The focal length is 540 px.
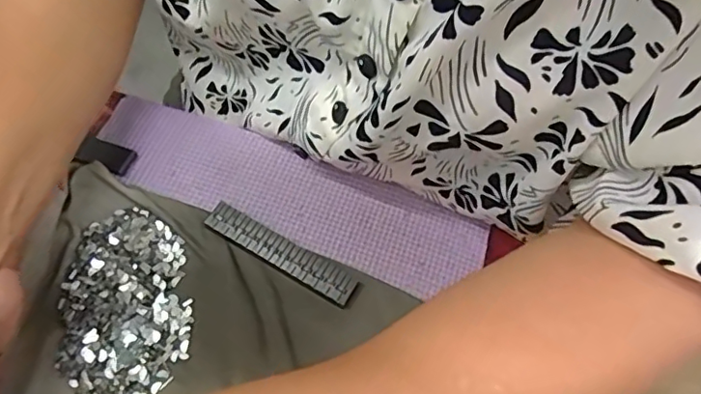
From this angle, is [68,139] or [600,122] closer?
[600,122]

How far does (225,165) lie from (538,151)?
0.680ft

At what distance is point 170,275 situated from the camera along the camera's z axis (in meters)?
0.320

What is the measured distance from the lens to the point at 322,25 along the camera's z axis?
0.258 m

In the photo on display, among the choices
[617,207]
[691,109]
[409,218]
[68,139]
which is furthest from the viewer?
[409,218]

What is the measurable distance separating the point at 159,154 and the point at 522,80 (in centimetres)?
24.9

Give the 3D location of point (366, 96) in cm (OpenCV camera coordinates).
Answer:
(0.8, -5.1, 27.4)

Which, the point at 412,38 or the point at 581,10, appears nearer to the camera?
the point at 581,10

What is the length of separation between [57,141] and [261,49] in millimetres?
129

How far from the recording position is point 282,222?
350 millimetres

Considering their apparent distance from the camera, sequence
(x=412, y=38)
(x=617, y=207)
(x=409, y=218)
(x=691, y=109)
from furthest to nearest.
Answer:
(x=409, y=218) → (x=412, y=38) → (x=617, y=207) → (x=691, y=109)

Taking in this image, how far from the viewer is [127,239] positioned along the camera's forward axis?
32.5 centimetres

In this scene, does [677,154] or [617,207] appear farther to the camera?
[617,207]

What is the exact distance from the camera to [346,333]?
31.4 centimetres

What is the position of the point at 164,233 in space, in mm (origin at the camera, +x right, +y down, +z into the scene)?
(-114, 22, 331)

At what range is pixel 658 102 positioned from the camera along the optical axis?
18.8 centimetres

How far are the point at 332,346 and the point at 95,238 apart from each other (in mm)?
156

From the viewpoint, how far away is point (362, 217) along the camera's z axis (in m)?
0.355

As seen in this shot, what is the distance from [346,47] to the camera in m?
0.265

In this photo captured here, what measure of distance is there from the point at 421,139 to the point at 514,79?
2.56 inches

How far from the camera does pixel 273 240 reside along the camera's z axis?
32.9cm

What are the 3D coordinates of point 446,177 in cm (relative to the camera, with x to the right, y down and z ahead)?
(5.7, -1.2, 32.1)

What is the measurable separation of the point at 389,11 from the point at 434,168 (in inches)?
4.44
